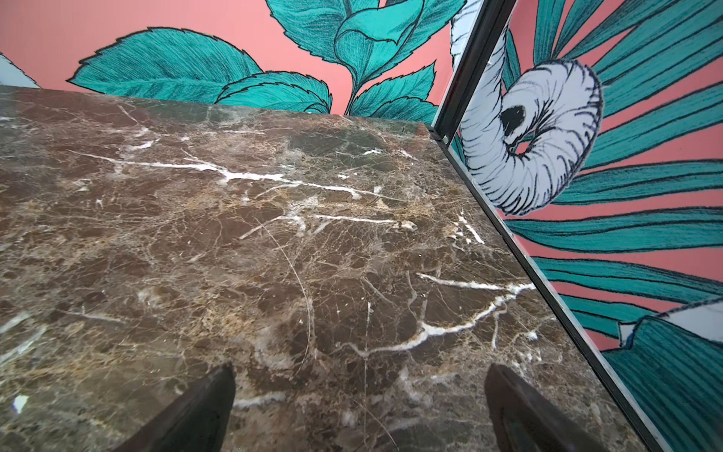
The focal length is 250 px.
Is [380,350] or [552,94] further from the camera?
[552,94]

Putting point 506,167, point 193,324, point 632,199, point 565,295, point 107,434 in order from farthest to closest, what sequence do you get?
1. point 506,167
2. point 565,295
3. point 632,199
4. point 193,324
5. point 107,434

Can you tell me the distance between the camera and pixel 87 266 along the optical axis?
178 millimetres

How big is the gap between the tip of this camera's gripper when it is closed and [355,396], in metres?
0.08

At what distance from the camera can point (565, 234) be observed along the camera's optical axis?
0.936 feet

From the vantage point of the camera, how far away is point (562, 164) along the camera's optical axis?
0.29 meters

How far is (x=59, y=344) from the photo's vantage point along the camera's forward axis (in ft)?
0.48

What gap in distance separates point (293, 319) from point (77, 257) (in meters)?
0.16

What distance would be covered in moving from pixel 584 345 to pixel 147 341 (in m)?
0.38

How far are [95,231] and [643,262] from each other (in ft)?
1.50

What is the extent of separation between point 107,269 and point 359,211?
20.2 cm

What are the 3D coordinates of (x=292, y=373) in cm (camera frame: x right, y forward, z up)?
(-4.1, 15.9, -8.2)

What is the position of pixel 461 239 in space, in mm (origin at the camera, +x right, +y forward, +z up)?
(107, 264, -5)

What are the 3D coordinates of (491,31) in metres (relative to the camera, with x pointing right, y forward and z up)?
(0.190, 0.362, 0.272)

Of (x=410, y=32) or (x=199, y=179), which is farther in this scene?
(x=410, y=32)

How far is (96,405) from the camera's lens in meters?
0.13

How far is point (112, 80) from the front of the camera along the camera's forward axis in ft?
1.10

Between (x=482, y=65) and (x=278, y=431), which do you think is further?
(x=482, y=65)

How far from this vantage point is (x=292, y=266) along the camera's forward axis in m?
0.21

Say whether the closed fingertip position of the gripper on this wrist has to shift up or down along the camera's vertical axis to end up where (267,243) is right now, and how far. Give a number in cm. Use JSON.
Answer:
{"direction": "up", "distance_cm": 4.3}

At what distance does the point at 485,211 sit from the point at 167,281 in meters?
0.34

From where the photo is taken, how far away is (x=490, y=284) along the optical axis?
0.23 metres

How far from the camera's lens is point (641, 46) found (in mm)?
223

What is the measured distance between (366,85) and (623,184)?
0.34 meters

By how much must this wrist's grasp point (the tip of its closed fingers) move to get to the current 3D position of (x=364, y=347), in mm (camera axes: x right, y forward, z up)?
(5, 83, -24)

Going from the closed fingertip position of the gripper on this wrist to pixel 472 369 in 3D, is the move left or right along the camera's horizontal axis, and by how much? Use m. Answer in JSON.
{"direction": "right", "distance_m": 0.082}

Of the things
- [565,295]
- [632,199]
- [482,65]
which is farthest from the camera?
[482,65]
